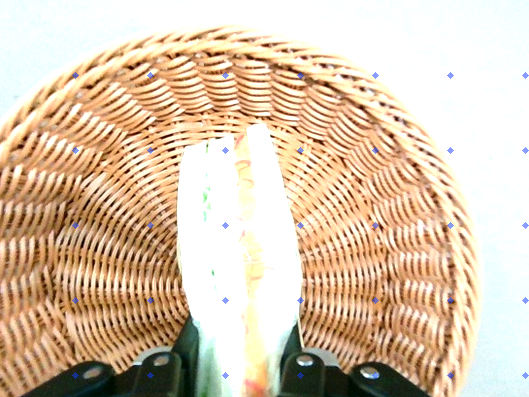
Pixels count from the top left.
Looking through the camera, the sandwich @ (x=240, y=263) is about 15 cm away.
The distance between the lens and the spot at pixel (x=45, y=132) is 20 cm.
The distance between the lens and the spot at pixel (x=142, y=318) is 25 cm.
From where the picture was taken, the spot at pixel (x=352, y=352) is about 25 cm away.
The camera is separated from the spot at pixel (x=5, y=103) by 25 cm.
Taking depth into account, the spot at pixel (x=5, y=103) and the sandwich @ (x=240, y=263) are 21 cm apart.
